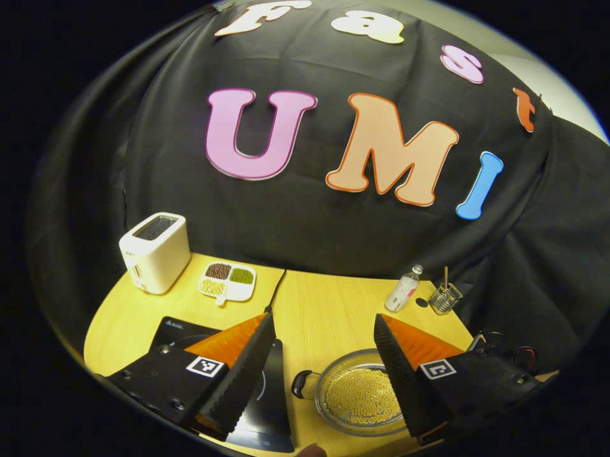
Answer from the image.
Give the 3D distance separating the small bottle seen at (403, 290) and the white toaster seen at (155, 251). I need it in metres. 0.654 m
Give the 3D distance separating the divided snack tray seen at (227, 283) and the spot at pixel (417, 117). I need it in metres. 0.728 m
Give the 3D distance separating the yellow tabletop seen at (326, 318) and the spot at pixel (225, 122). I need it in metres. 0.646 m
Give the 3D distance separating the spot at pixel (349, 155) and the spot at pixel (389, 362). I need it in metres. 0.492 m
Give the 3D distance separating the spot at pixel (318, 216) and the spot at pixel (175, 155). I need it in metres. 0.487 m
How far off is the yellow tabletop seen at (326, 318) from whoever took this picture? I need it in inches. 19.0 in
